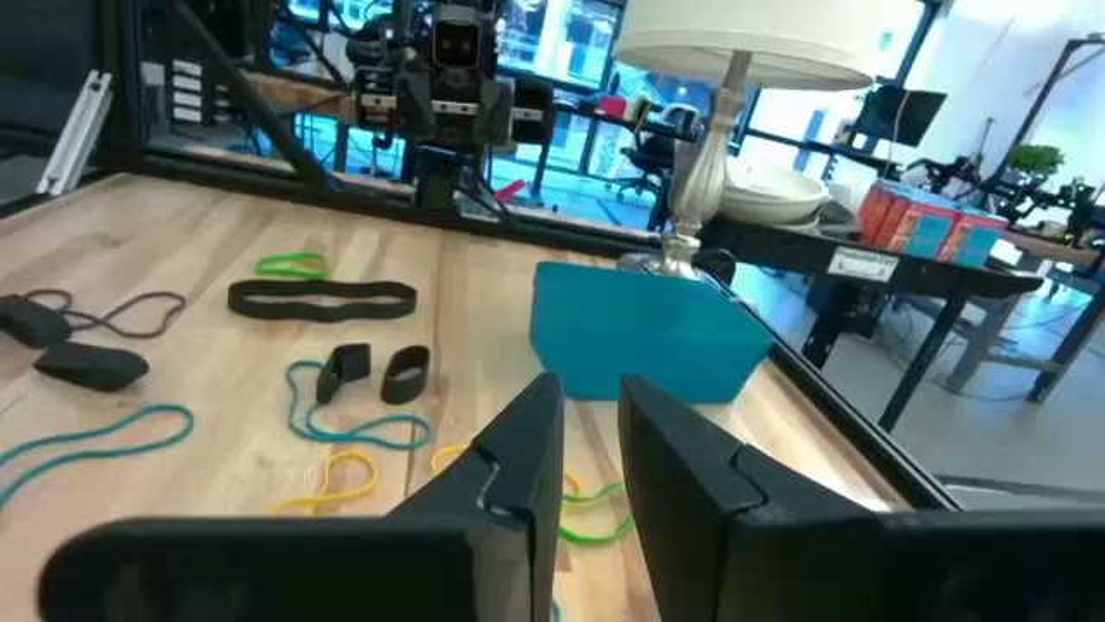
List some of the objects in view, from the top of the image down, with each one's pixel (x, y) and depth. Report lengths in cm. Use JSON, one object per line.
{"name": "table lamp", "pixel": [732, 45], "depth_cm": 47.6}
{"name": "black office chair", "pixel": [653, 154], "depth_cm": 482.9}
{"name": "green potted plant", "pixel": [1033, 161], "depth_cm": 319.2}
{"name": "white bowl", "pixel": [757, 192], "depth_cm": 131.7}
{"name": "green rubber band", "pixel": [284, 265], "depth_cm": 52.8}
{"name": "teal fabric bin", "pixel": [591, 327], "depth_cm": 40.5}
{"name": "black elastic band", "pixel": [346, 363], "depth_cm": 38.1}
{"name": "black elastic band", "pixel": [99, 368], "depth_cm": 31.5}
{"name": "black elastic band", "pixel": [406, 374], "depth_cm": 40.7}
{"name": "teal resistance cord", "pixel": [309, 431], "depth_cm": 33.4}

